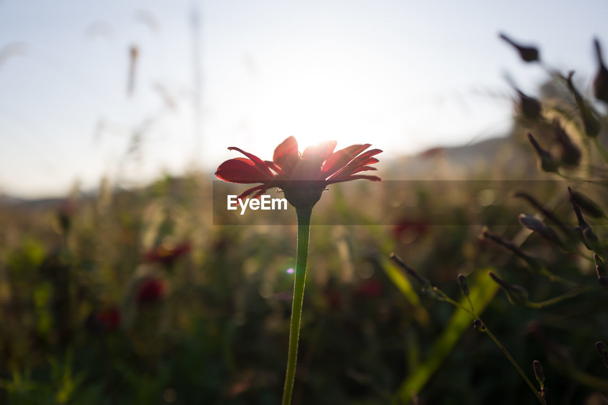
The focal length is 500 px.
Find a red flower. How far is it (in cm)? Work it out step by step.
Location: (299, 169)
Edges: (217, 176), (377, 162)
Span in pixels = √((377 - 217)² + (176 - 162)²) = 161 px
True span ≈ 5.8 cm
Depth = focal length × true span / span in pixels = 500 × 5.8 / 161 = 18.0 cm
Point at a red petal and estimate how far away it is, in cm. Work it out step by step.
Location: (241, 171)
Edges: (217, 168), (272, 176)
Span in pixels = √((272 - 217)² + (176 - 168)²) = 56 px
True span ≈ 2.0 cm
Depth = focal length × true span / span in pixels = 500 × 2.0 / 56 = 17.9 cm
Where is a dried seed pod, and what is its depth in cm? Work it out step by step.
Location: (585, 111)
Edges: (568, 75), (596, 136)
Span in pixels = √((596 - 568)² + (136 - 75)²) = 67 px
True span ≈ 2.5 cm
Depth = focal length × true span / span in pixels = 500 × 2.5 / 67 = 18.7 cm
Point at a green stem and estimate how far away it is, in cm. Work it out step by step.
Location: (495, 340)
Edges: (435, 287), (546, 402)
Span in pixels = √((546 - 435)² + (402 - 287)²) = 160 px
True span ≈ 5.4 cm
Depth = focal length × true span / span in pixels = 500 × 5.4 / 160 = 16.9 cm
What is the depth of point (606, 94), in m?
0.192
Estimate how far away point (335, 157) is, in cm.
18.9
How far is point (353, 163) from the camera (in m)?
0.186
